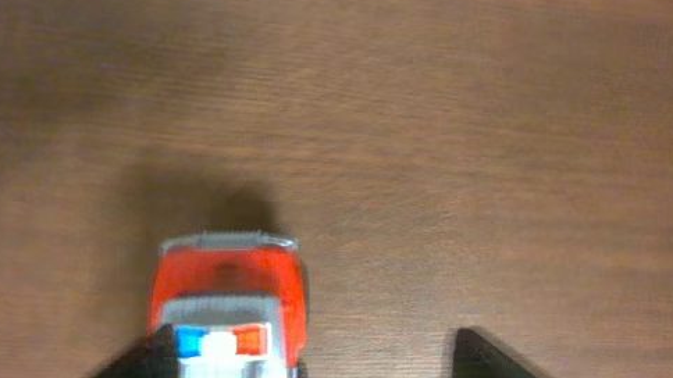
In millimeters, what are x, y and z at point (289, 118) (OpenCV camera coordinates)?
(-23, -35, 223)

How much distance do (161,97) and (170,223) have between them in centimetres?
6.0

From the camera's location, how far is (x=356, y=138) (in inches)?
8.96

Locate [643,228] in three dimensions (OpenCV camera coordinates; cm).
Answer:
(16.7, 2.2, 25.1)

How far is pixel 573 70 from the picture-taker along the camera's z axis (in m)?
0.253

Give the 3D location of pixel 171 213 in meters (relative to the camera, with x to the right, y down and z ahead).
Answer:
(-0.077, 0.011, 0.209)

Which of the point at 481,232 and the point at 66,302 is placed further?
the point at 481,232

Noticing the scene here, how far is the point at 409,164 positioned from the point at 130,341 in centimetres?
15.7

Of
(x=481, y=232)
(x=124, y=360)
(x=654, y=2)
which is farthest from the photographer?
(x=654, y=2)

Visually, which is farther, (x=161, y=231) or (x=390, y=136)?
(x=390, y=136)

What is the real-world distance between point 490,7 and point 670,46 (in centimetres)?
11.3

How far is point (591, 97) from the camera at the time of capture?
0.831 feet

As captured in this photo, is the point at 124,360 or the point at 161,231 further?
the point at 161,231

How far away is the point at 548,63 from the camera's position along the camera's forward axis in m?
0.251

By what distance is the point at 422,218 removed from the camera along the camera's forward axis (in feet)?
0.753

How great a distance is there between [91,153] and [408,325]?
172mm

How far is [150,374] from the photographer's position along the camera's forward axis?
0.077 metres

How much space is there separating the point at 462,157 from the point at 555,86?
6.9cm

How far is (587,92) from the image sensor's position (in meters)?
0.253

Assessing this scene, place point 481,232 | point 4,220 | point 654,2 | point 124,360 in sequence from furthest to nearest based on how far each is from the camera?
point 654,2, point 481,232, point 4,220, point 124,360

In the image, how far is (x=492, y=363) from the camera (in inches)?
3.03

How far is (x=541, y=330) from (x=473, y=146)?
0.330 ft

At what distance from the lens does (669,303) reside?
249 mm
